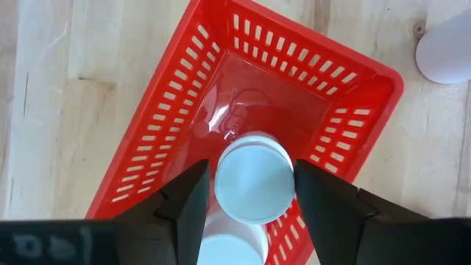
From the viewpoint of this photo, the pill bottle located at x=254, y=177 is ninety-one millimetres away.
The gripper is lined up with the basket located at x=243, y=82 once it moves five millimetres left and twenty-seven millimetres up.
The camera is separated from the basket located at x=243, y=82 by one hundred seventy-four millimetres.
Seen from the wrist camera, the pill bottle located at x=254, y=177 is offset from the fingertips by three millimetres left.
